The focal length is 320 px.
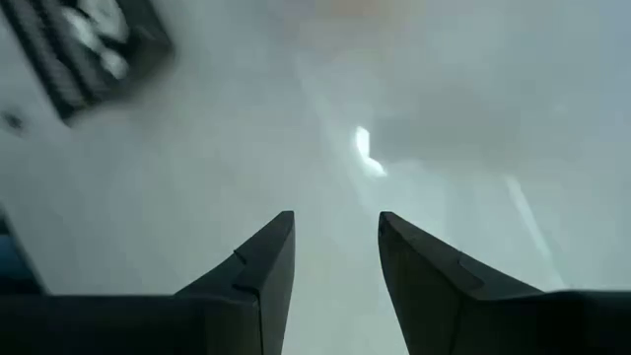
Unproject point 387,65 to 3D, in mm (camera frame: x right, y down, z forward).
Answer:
(50, -73, 214)

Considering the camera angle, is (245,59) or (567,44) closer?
(567,44)

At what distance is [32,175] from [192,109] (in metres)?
0.265

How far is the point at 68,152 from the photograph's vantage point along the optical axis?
0.353 m

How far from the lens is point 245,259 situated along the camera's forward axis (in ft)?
0.234

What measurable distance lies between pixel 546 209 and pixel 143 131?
332mm

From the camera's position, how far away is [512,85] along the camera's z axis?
190 millimetres

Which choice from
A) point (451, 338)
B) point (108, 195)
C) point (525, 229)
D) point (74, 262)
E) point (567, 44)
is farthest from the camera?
point (74, 262)

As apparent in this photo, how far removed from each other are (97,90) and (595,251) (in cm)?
39.0

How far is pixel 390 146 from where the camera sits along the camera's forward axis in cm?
22.3

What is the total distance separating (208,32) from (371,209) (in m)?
0.192

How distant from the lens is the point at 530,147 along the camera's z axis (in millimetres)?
193

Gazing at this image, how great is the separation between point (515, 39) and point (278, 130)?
0.544ft

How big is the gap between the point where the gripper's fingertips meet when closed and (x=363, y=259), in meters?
0.148

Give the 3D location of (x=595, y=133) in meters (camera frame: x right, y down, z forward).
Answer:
(0.160, -0.024, 0.180)

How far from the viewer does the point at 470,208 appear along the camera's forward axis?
212 mm

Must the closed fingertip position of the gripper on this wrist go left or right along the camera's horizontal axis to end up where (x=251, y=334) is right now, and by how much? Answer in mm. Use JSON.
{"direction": "left", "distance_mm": 21}

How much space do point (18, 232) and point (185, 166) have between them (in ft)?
1.020

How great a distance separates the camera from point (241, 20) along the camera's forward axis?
24.8 centimetres

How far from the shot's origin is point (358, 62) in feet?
0.725

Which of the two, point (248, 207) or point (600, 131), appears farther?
point (248, 207)

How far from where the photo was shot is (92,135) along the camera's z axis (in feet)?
1.097

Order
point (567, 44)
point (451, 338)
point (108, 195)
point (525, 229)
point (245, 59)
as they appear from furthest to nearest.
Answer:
point (108, 195)
point (245, 59)
point (525, 229)
point (567, 44)
point (451, 338)

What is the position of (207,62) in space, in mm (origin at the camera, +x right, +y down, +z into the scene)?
(-88, -94, 266)

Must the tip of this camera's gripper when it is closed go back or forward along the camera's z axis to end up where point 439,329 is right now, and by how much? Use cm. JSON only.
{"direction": "back", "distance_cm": 4.0}

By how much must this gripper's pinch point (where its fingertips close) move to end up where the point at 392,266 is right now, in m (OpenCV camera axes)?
(0.012, 0.008, -0.016)

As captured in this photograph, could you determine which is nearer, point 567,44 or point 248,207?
point 567,44
